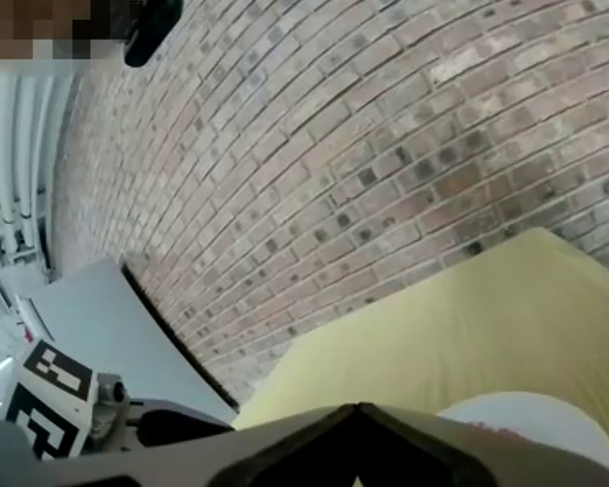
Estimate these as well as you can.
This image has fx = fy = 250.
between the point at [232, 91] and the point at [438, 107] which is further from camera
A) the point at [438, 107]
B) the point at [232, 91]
B
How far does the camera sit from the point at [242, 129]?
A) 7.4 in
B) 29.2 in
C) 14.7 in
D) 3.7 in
B
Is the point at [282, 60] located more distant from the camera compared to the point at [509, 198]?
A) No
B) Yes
B
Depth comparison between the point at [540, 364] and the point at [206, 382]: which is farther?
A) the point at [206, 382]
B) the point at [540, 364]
A
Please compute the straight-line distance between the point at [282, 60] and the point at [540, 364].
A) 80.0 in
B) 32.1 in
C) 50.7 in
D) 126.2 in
B
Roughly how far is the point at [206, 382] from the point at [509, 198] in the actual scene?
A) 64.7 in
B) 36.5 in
A
